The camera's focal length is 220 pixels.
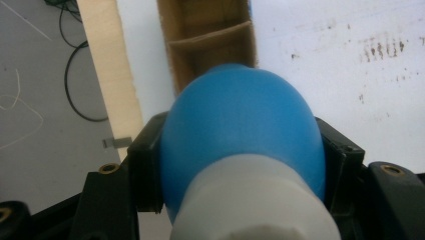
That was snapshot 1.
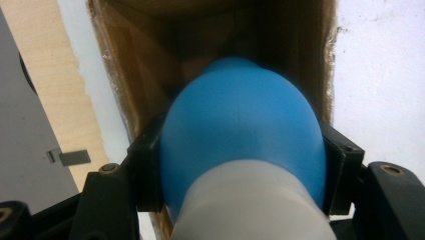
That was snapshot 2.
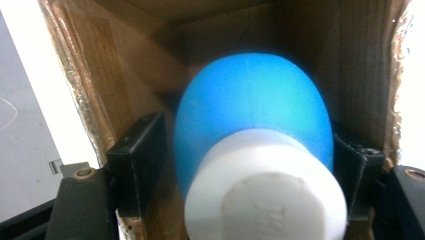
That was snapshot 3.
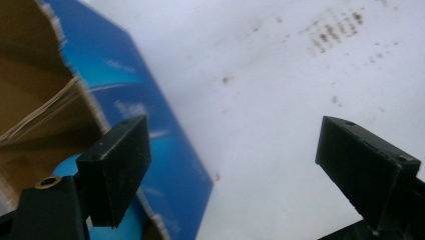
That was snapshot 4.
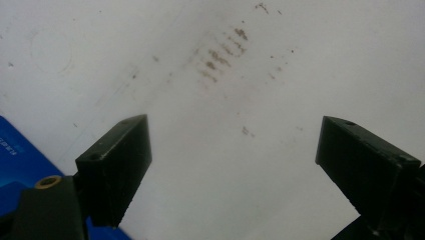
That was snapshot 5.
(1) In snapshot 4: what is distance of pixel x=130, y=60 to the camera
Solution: About 246 mm from the camera.
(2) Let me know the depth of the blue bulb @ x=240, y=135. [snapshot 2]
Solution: I'd estimate 67 mm.
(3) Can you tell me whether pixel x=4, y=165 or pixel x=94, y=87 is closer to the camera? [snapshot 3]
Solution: Looks like pixel x=94, y=87.
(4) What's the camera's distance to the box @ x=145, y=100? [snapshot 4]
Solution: Around 234 mm.
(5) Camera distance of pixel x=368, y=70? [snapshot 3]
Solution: 75 mm or so.
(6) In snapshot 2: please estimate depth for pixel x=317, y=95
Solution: Depth: 110 mm.
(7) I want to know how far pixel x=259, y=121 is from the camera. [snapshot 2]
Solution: 69 mm or so.
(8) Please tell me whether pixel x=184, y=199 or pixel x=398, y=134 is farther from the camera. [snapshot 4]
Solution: Farther: pixel x=398, y=134
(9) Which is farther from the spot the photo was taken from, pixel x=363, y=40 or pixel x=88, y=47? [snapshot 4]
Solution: I think pixel x=363, y=40.
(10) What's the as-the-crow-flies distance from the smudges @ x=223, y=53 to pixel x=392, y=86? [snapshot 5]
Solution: 176 mm or so.
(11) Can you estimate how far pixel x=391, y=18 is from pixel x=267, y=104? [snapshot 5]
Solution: Best guess: 145 mm.
